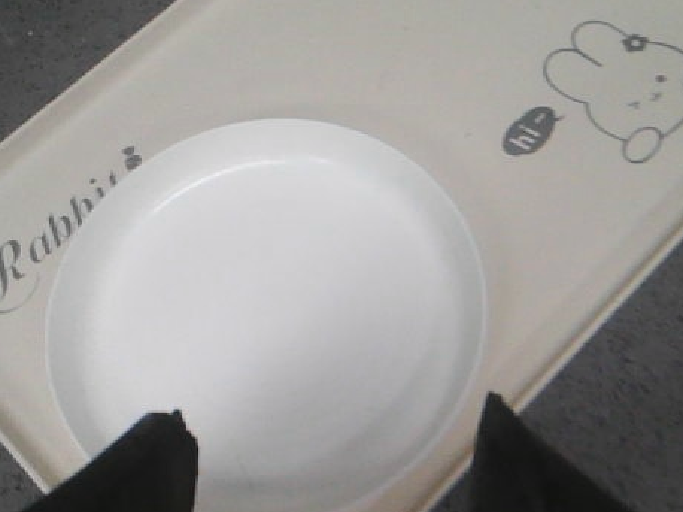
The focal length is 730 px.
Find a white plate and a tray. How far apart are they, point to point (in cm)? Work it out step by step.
White plate: at (278, 285), depth ≈ 32.4 cm
Tray: at (586, 108), depth ≈ 34.9 cm
Gap in the image plane ≈ 16.8 cm
Depth gap = 34.9 − 32.4 = 2.5 cm
Total distance = √(gap in the image plane² + depth gap²) = √(16.8² + 2.5²) = 17.0 cm
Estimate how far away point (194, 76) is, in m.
0.37
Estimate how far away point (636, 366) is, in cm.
30.3
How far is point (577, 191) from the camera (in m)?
0.33
